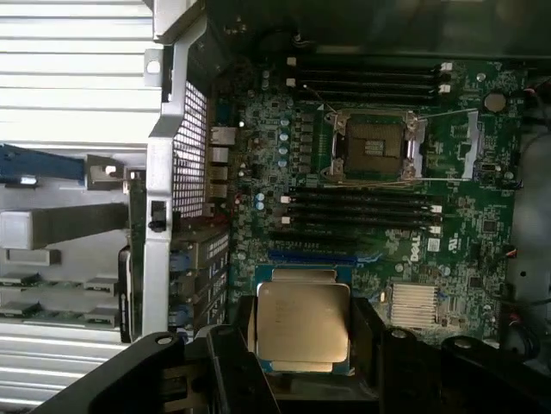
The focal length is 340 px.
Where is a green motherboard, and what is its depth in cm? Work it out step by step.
Position in the image: (331, 187)
Endpoints: (228, 192), (513, 204)
Size in the image = √((513 - 228)² + (204 - 192)²) = 285 px
Real size ≈ 29.1 cm
Depth = focal length · real size / size in the image = 340 · 29.1 / 285 = 34.7 cm
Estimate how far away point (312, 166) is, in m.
0.353
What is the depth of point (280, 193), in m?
0.357
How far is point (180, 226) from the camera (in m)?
0.240
